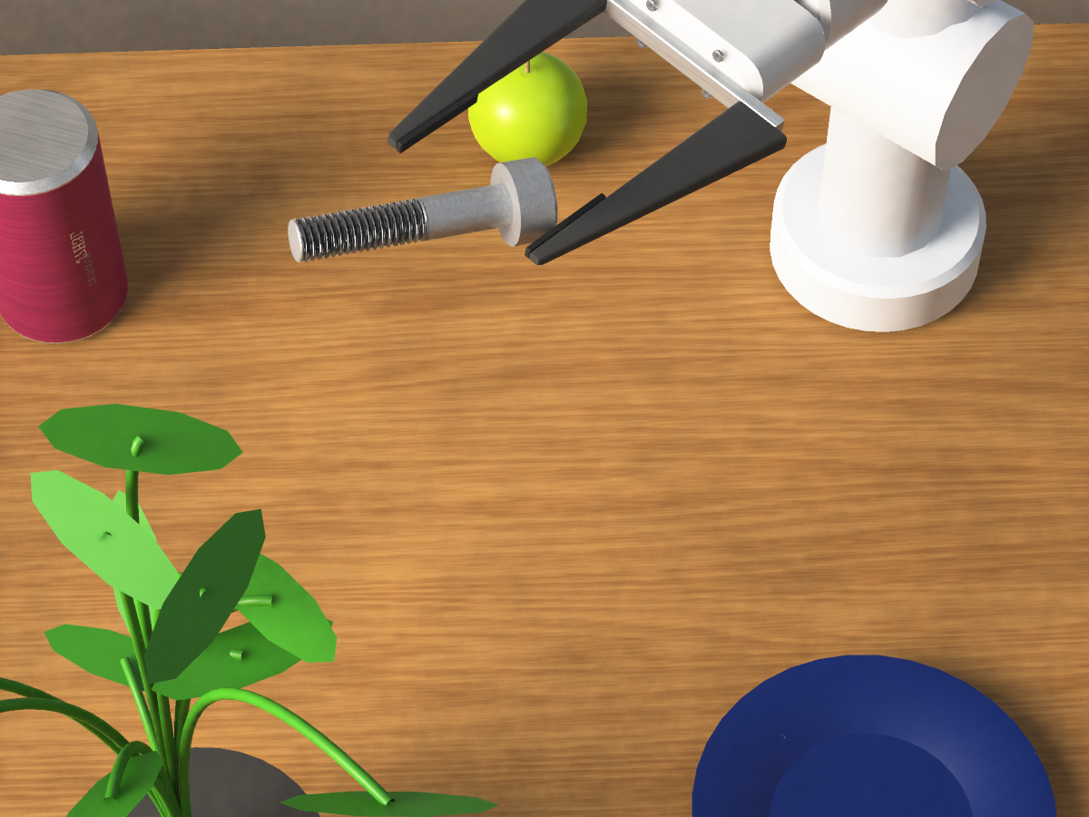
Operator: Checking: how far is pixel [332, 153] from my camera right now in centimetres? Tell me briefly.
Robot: Close to 143 centimeters.
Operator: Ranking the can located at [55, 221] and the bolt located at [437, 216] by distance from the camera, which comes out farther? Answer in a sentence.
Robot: The can is further away.
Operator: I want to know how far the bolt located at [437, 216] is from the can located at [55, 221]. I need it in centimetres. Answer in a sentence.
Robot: My estimate is 37 centimeters.
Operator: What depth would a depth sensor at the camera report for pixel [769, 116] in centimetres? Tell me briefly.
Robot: Somewhere near 102 centimeters.
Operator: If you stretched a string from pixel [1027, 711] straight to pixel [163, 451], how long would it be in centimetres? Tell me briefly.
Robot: About 52 centimeters.
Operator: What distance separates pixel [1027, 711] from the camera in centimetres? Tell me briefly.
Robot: Close to 124 centimeters.
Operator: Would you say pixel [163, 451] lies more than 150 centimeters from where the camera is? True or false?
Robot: false
